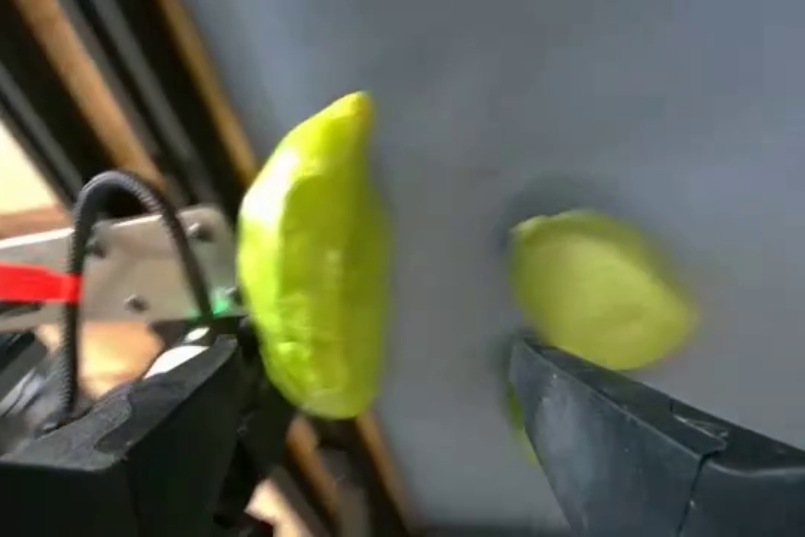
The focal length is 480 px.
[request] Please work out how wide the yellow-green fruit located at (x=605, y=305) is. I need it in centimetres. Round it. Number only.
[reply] 5
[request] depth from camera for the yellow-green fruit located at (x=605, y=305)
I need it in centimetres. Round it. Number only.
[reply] 15
